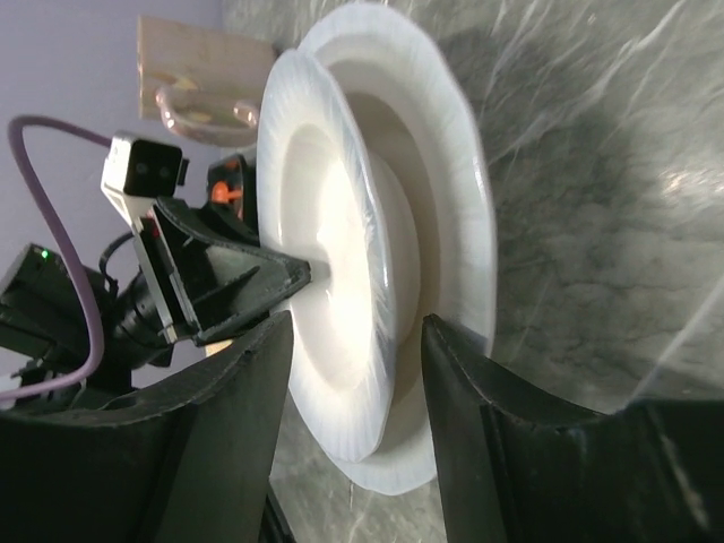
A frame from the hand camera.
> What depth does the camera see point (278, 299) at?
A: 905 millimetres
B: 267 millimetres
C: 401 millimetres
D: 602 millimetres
B
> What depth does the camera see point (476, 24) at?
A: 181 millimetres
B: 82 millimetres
A
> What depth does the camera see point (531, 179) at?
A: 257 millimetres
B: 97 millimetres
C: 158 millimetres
C
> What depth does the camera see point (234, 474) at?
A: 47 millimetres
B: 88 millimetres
B
